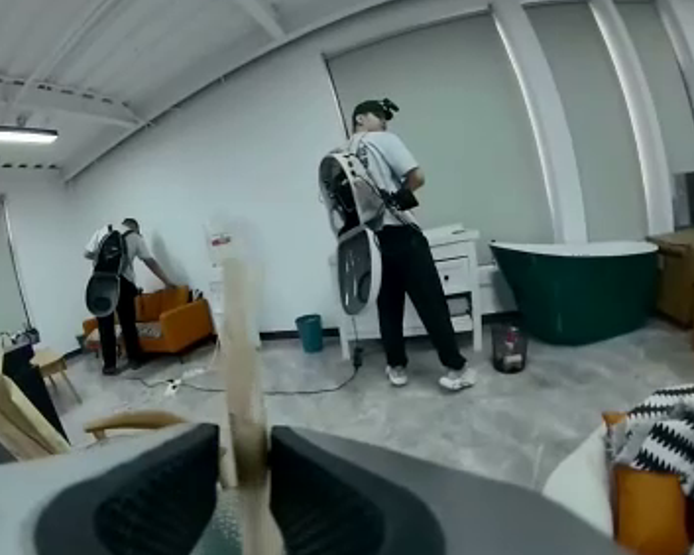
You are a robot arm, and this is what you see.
Q: What depth does the camera see the spot at [466, 126] at?
a: 424 cm b: 1281 cm c: 737 cm d: 244 cm
A: d
Q: What depth does the camera see the spot at [502, 225] at?
a: 458 cm b: 254 cm
A: b
Q: What depth does the camera see the spot at [6, 56] at?
a: 45 cm b: 93 cm
A: b
Q: What depth does the camera see the spot at [77, 99] at?
a: 183 cm b: 90 cm
A: a
Q: What depth does the camera see the spot at [289, 290] at?
a: 1080 cm b: 553 cm c: 283 cm d: 145 cm
A: c
Q: What depth does the camera see the spot at [187, 313] at?
a: 273 cm b: 62 cm c: 130 cm
A: a
